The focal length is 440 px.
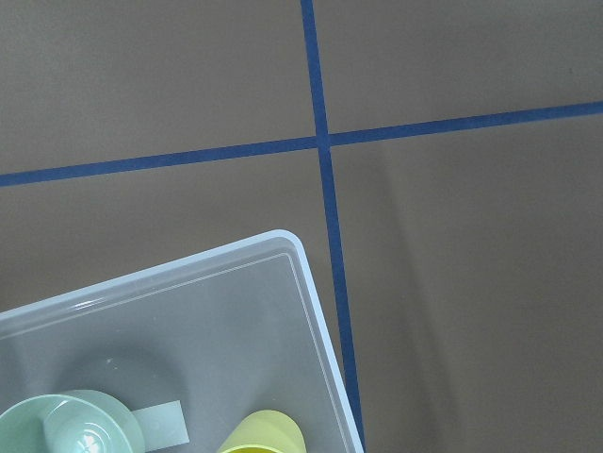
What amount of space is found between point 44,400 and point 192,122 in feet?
0.806

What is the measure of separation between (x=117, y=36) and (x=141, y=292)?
0.210m

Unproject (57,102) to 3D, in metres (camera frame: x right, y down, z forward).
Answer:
(-0.201, -0.104, 0.360)

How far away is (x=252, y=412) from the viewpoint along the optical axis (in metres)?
0.349

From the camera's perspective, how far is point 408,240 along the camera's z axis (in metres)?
0.350

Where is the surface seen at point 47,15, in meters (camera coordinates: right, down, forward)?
(-0.211, -0.177, 0.361)

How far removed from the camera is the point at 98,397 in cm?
34.6

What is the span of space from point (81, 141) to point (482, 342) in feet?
1.187

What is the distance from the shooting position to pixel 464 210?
1.147ft

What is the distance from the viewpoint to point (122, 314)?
353mm

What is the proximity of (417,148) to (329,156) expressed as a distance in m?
0.071

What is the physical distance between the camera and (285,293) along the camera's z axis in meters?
0.350

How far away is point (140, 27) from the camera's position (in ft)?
1.178

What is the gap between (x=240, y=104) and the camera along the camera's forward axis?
1.168 ft
